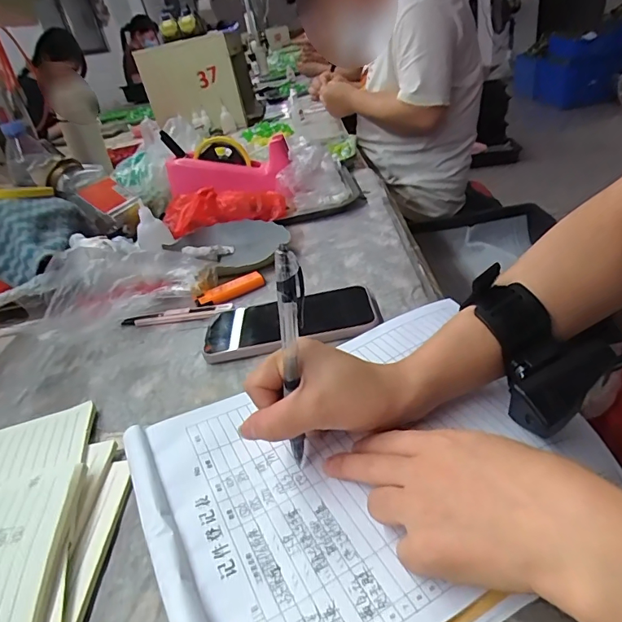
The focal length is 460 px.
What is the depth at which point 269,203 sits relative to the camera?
2.134 ft

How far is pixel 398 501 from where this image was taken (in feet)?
0.74

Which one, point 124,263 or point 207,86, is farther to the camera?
point 207,86

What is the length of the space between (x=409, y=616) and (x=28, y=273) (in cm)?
53.8

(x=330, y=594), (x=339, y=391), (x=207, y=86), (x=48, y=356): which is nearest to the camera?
(x=330, y=594)

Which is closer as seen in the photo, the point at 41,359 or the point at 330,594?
the point at 330,594

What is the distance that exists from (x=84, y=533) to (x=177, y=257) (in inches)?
11.73

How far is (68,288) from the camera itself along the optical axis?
0.44 meters

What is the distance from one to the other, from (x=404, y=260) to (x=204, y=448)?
30.8 cm

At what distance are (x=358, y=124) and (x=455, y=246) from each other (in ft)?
1.56

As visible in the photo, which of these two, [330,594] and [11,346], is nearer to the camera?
[330,594]

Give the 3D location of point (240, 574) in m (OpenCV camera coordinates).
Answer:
(-0.037, 0.138, 0.242)

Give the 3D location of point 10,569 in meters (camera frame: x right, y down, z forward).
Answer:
(-0.164, 0.141, 0.252)

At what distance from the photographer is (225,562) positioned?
248 millimetres

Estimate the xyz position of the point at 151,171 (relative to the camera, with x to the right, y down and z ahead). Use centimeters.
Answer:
(-25.1, -22.0, 72.7)

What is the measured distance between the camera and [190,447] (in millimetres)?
322

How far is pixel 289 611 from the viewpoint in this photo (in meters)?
0.22

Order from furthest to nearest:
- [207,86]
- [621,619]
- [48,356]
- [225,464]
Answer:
[207,86]
[48,356]
[225,464]
[621,619]

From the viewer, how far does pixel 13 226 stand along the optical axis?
564 mm

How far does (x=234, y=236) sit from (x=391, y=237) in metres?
0.21

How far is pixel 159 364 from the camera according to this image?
0.44m

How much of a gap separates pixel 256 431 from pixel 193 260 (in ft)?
0.97

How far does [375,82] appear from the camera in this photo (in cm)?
118.3
